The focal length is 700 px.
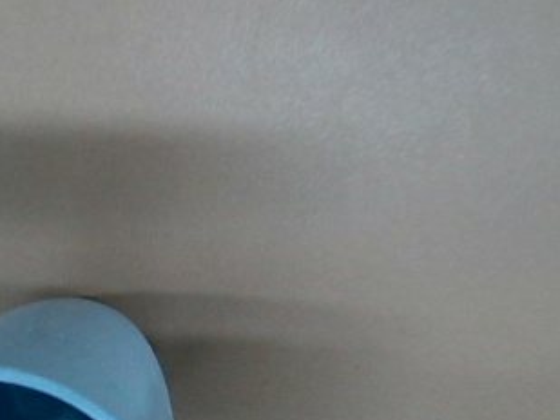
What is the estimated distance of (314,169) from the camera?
0.755 ft

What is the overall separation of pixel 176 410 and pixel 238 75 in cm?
11.4

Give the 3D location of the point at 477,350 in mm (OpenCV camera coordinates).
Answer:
(66, 48, 244)

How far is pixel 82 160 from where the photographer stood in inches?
8.77

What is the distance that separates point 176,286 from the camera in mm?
231

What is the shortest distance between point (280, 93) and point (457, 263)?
8.2 centimetres

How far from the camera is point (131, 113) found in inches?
8.74

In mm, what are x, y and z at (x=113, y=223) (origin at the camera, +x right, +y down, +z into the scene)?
(-55, 4, 226)

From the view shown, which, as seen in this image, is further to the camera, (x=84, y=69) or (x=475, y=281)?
(x=475, y=281)

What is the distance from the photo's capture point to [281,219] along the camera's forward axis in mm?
231

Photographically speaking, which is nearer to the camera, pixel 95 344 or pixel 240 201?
pixel 95 344

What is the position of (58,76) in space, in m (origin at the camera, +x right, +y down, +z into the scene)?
(-0.071, -0.042, 0.218)

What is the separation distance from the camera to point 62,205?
8.82 inches

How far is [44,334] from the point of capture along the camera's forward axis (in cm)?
16.4

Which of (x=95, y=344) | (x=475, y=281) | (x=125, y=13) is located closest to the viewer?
(x=95, y=344)

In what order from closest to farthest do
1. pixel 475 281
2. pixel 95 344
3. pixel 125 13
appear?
pixel 95 344, pixel 125 13, pixel 475 281

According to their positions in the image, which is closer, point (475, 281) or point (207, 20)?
point (207, 20)

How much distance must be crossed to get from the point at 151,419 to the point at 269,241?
0.09 meters

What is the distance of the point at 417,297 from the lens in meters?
0.24

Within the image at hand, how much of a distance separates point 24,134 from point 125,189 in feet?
0.12

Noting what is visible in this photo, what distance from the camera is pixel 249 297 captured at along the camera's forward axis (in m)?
0.23

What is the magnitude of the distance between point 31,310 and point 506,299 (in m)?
0.15
